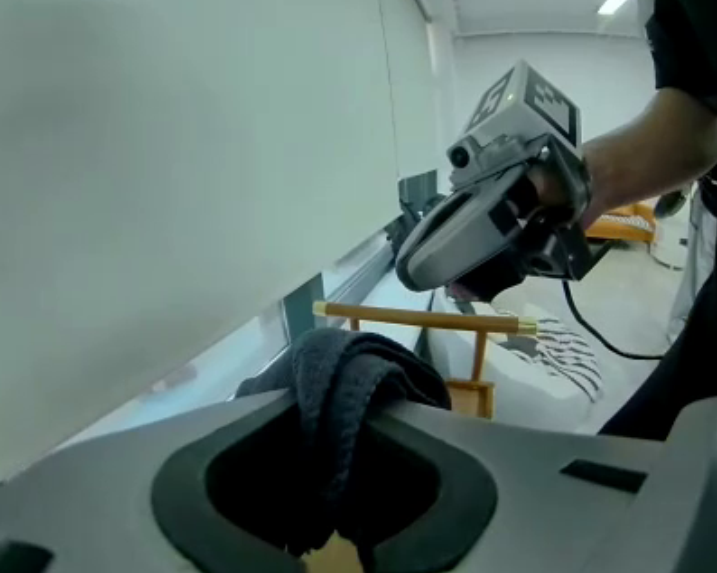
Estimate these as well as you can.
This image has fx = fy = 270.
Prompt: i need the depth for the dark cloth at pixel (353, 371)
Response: ~9.4cm

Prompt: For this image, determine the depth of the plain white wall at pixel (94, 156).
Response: ~23.1cm

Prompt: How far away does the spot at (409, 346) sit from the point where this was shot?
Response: ~109.2cm

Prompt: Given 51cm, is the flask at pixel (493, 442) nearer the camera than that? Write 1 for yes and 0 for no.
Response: I don't see the flask anywhere in the frame.

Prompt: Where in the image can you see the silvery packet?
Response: This photo doesn't show any silvery packet.

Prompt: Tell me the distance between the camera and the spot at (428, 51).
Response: ~219.2cm

